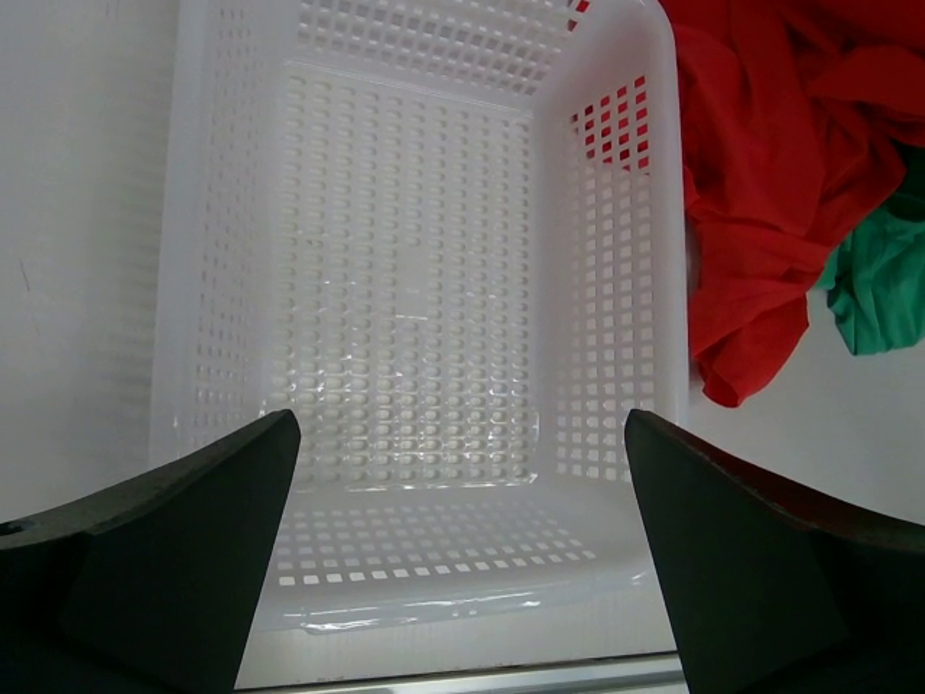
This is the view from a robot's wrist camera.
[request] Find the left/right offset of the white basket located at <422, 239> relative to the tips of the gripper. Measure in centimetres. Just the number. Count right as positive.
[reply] -2.7
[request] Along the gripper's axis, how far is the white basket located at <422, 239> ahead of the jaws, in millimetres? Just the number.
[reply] 216
